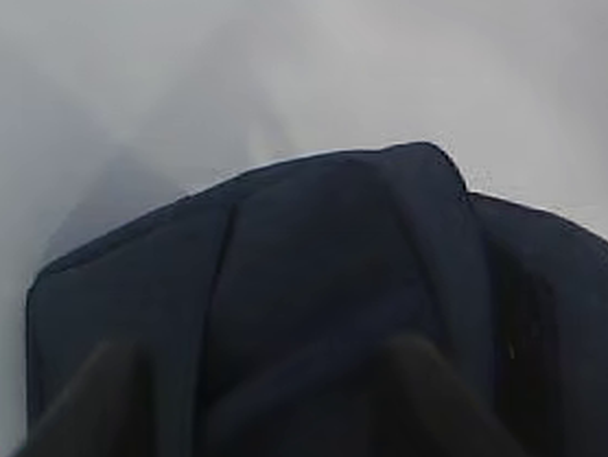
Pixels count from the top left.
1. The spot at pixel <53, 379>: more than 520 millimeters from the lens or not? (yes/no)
no
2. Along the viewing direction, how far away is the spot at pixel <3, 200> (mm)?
327 millimeters
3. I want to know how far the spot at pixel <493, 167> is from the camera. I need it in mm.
441 millimeters
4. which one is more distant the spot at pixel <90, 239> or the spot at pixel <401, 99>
the spot at pixel <401, 99>
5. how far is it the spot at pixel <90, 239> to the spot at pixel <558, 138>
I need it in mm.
221 millimeters
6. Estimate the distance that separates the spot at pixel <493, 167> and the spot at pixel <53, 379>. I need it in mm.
214 millimeters
